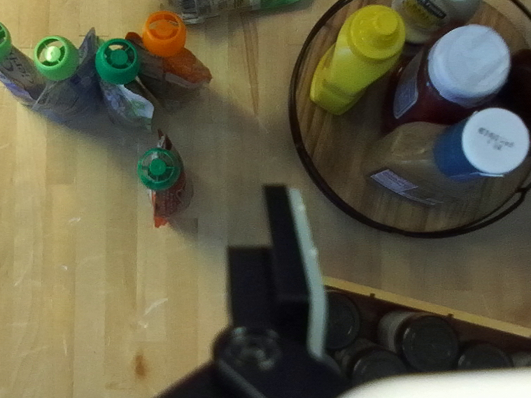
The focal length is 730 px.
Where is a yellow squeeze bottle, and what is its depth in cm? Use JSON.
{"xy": [359, 59], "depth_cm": 55.0}
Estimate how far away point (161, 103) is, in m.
0.69
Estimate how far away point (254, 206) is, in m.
0.68
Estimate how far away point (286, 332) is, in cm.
12.1
